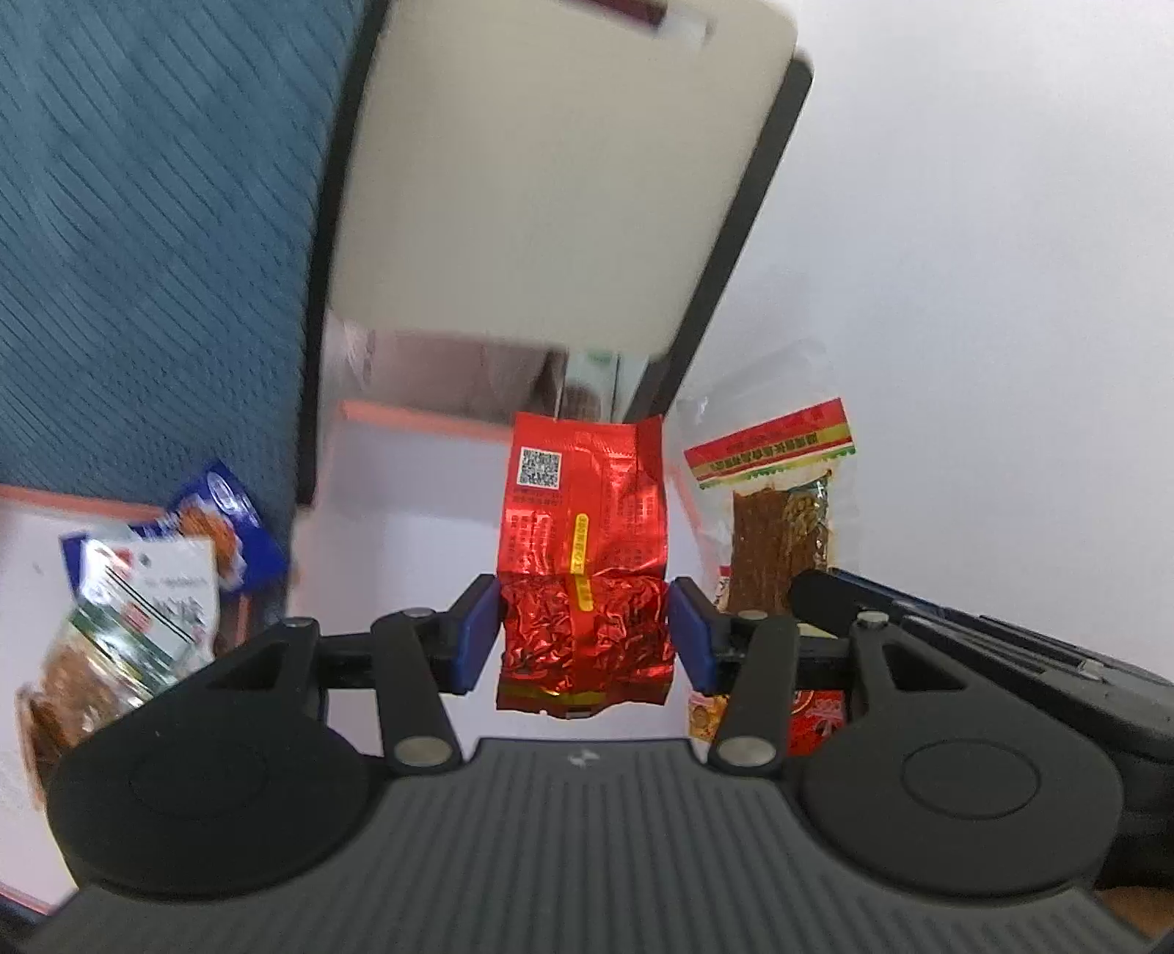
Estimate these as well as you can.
Give me the width of the red foil pouch, please.
(a) 0.21 meters
(b) 0.02 meters
(c) 0.05 meters
(d) 0.10 meters
c
If I'm looking through this camera, how far away is the red foil pouch?
(a) 0.04 meters
(b) 0.08 meters
(c) 0.35 meters
(d) 0.17 meters
d
